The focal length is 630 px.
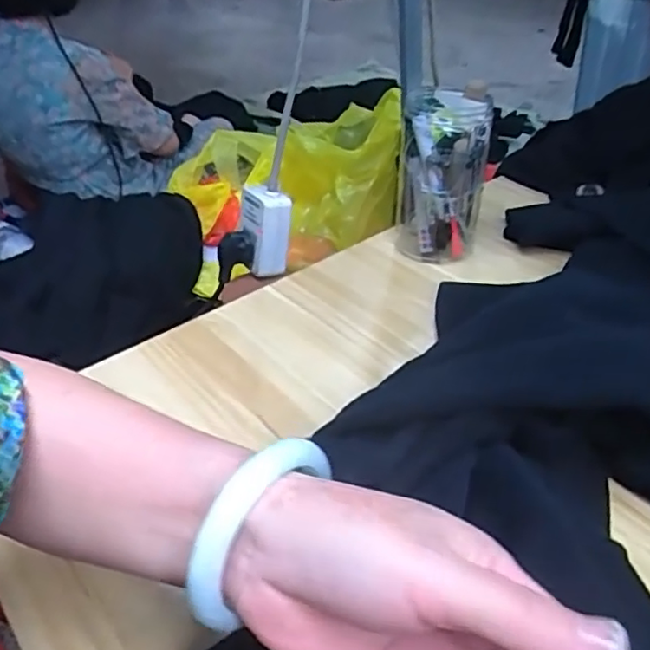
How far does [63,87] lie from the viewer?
1318mm

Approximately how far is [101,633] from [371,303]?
13.67 inches

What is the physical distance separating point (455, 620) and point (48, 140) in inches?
55.83

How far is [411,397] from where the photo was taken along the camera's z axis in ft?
1.313

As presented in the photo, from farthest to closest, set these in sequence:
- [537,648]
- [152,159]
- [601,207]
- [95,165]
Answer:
[152,159] → [95,165] → [601,207] → [537,648]

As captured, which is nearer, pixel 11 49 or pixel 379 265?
pixel 379 265

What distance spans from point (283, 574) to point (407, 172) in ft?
1.560

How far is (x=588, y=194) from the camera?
0.657 m

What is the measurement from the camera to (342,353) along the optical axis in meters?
0.529

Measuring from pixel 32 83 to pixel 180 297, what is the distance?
2.718ft

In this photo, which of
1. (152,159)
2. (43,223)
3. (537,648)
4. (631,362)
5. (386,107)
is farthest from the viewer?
(152,159)

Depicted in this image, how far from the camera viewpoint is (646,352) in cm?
40.3

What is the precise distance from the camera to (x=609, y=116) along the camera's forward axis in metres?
0.722

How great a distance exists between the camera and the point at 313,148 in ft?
2.485

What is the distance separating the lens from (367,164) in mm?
703

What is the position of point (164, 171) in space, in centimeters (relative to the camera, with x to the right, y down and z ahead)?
(-42.6, -40.8, 165.8)

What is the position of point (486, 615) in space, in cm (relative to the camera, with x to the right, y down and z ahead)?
(4.4, 7.9, 17.0)

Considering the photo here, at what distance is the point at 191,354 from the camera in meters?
0.537

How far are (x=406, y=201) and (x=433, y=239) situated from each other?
0.047 m

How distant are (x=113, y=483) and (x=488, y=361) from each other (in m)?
0.251

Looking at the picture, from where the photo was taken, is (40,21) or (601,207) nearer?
(601,207)

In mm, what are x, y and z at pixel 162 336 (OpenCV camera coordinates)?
(-144, 10, 555)

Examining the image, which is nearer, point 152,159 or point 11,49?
point 11,49
